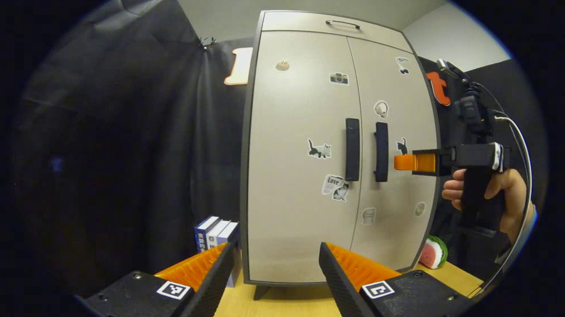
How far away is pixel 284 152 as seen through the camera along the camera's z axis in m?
0.370

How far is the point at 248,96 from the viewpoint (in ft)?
1.228

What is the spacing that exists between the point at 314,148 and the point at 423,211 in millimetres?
340

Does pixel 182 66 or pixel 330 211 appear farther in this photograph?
pixel 182 66

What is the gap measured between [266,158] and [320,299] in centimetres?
53.0

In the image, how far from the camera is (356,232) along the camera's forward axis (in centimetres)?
35.7

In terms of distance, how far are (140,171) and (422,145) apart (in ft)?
2.723

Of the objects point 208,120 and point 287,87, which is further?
point 208,120

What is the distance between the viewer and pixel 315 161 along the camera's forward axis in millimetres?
368

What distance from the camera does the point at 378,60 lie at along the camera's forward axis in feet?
1.202

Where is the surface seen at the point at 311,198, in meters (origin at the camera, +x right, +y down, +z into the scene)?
(0.060, 0.094, 0.365)

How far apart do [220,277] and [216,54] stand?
1.139 meters

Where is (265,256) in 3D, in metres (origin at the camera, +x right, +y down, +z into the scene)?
(-0.039, 0.260, 0.361)

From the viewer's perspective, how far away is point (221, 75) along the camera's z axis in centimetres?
83.2

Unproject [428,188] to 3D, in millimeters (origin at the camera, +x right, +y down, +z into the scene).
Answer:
(367, 77, 337)

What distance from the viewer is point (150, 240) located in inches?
18.56

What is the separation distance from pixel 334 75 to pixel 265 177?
1.033 ft

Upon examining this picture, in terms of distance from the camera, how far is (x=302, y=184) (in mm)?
367

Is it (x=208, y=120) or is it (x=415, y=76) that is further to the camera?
(x=208, y=120)

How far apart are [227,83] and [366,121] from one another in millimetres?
728

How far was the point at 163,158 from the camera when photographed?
1.968 feet
